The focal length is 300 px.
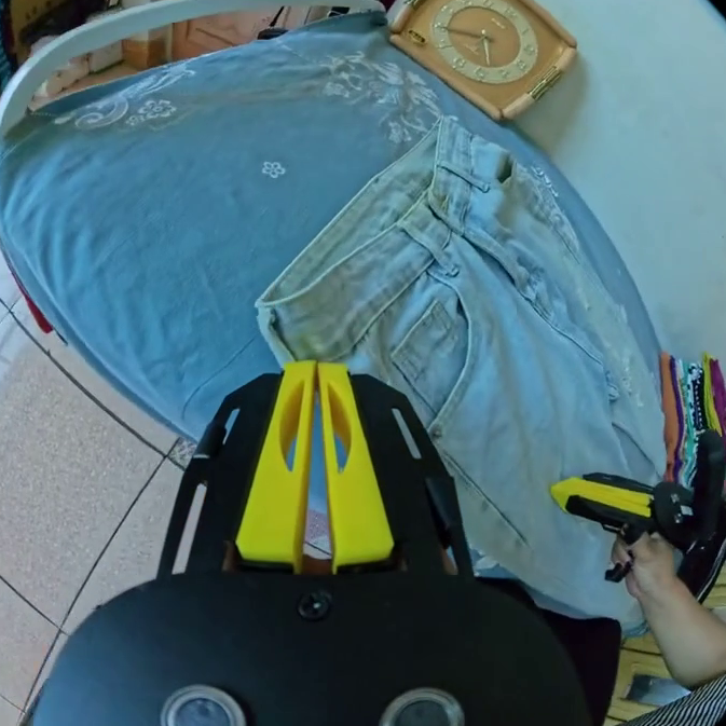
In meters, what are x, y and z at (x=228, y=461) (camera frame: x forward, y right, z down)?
(0.075, -0.036, 0.027)

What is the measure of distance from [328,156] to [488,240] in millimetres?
194

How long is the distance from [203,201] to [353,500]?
0.787ft

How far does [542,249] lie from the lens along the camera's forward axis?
1.382ft

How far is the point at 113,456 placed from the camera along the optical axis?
511mm

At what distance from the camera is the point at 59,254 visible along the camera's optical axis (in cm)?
14.2

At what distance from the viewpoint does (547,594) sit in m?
0.282

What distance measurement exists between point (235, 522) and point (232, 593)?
1.9 cm

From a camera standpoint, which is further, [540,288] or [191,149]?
[540,288]

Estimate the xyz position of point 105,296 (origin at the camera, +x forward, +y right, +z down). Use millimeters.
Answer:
(159, -177, -50)

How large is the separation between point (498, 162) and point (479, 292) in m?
0.240

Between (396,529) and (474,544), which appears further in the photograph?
(474,544)

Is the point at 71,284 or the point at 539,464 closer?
the point at 71,284

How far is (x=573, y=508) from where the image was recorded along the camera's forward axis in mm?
273

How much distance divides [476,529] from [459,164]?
417 mm

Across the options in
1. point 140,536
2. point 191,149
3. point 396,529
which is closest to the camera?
point 396,529

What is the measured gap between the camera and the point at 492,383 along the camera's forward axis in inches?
11.35

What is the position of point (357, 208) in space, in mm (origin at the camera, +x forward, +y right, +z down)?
(259, -1, -141)

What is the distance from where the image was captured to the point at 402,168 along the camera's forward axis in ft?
1.031

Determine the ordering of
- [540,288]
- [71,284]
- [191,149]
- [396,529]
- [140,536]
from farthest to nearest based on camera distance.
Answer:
[140,536]
[540,288]
[191,149]
[71,284]
[396,529]

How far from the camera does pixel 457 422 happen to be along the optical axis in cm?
25.8

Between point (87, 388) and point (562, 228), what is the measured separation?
1107 mm

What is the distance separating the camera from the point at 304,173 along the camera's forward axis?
0.252m
